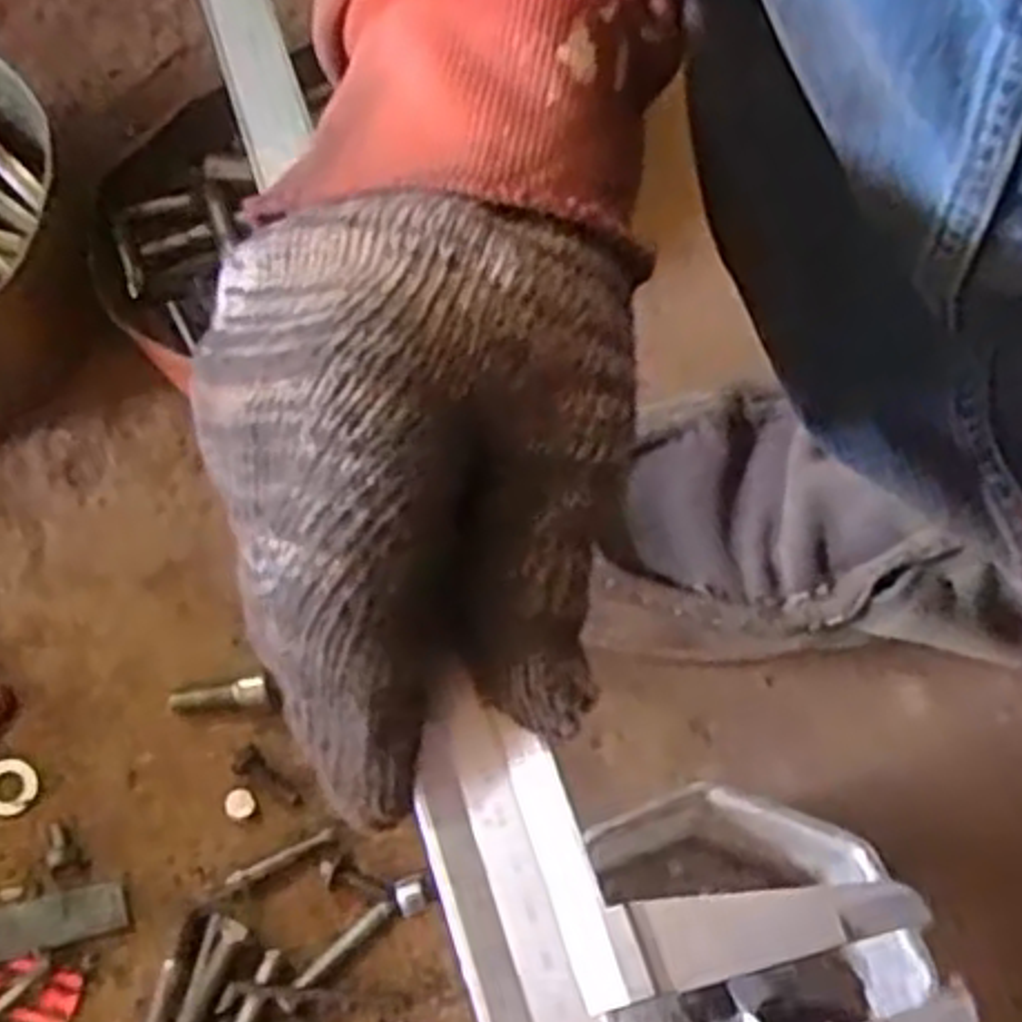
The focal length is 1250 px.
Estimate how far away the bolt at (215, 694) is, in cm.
53.7
